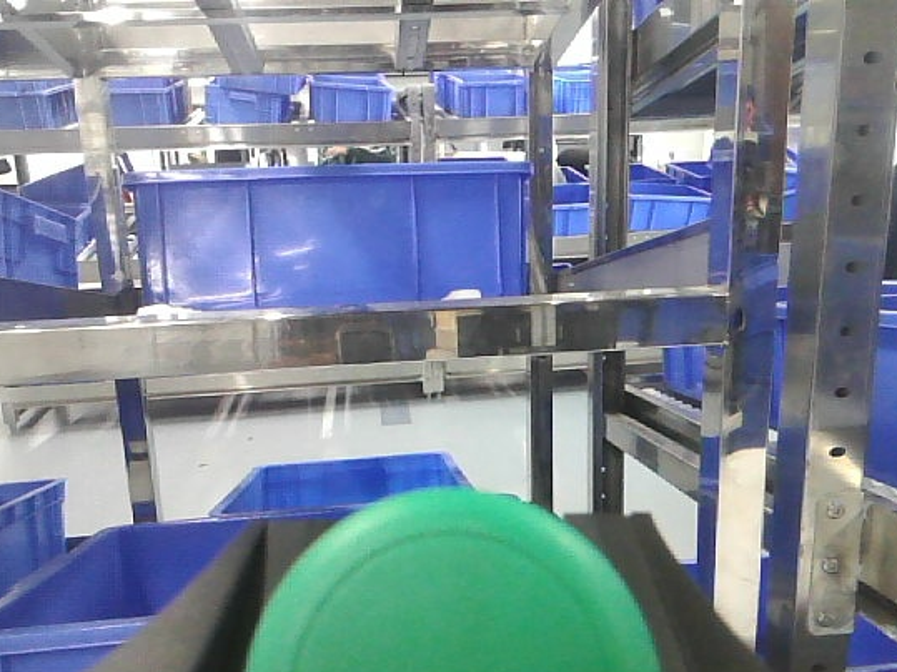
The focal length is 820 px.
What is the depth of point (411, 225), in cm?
97.5
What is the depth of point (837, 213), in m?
0.61
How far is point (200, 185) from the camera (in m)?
0.94
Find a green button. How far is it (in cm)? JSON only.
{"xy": [451, 649], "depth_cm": 7.8}
